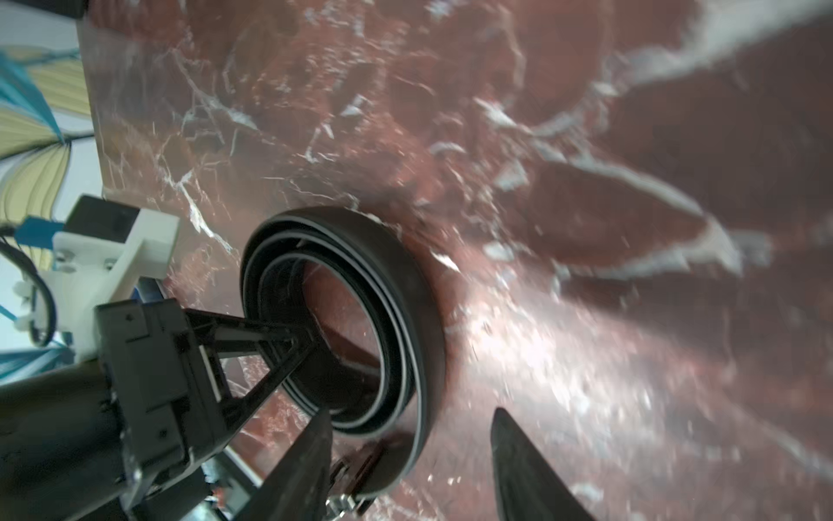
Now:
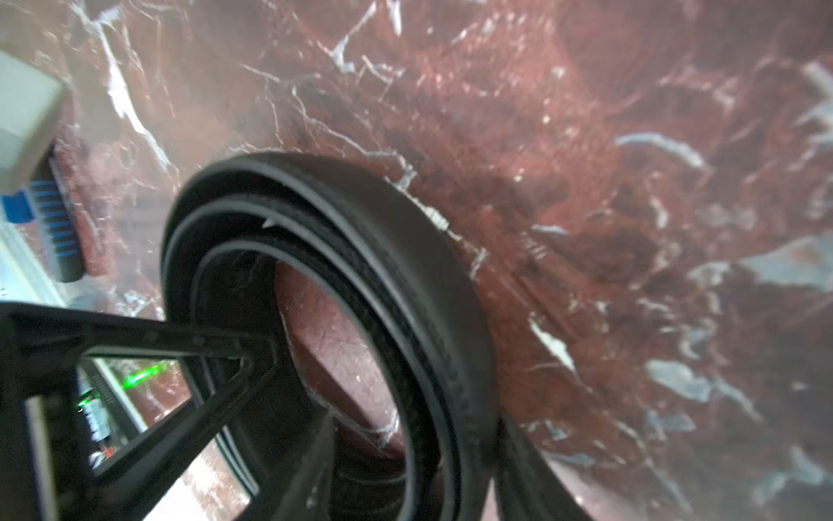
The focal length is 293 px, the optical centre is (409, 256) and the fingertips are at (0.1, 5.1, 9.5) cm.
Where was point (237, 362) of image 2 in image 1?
[289, 342]
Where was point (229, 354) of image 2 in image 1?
[284, 337]
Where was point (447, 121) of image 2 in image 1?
[364, 170]
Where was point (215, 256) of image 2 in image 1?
[267, 272]
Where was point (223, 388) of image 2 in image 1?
[284, 356]
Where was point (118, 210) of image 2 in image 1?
[203, 294]
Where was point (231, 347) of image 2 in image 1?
[284, 332]
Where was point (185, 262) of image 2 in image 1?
[252, 286]
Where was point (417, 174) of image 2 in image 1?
[359, 200]
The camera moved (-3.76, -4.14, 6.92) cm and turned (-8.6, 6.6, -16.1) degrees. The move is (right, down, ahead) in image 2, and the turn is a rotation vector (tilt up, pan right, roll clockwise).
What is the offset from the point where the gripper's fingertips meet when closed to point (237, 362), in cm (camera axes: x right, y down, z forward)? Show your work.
Same point in image 1: (289, 342)
Lens distortion: small
Without the rotation = (289, 342) rotated by (8.6, -6.6, 16.1) degrees = (237, 258)
Disparity in y = 258 - 362 = -104 px
Pixels from centre = 258 - 256 = 2 px
Depth = (focal length * move down - pixels from centre * move ahead) / disparity = (293 * (-4.14) - 2 * 6.92) / (-104) = (-1213.02 - 13.84) / (-104) = -1226.86 / (-104) = 11.8 cm
Right of the camera ~ -7.0 cm
Down from the camera ~ 3.9 cm
Offset = (right, down, depth) - fingertips = (-7.0, 3.9, 11.8) - (0.1, 5.1, 9.5) = (-7.1, -1.2, 2.3) cm
Between the fingers? no
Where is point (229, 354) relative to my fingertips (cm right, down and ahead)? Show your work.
Same point in image 1: (284, 337)
Lens distortion: small
Without the rotation = (284, 337) rotated by (8.6, -6.6, 16.1) degrees = (233, 252)
Disparity in y = 252 - 354 = -102 px
Pixels from centre = 252 - 256 = -4 px
Depth = (focal length * move down - pixels from centre * move ahead) / disparity = (293 * (-4.14) - (-4) * 6.92) / (-102) = (-1213.02 - (-27.68)) / (-102) = -1185.34 / (-102) = 11.6 cm
Right of the camera ~ -7.1 cm
Down from the camera ~ 3.6 cm
Offset = (right, down, depth) - fingertips = (-7.1, 3.6, 11.6) - (0.1, 5.1, 9.5) = (-7.2, -1.5, 2.1) cm
Between the fingers? no
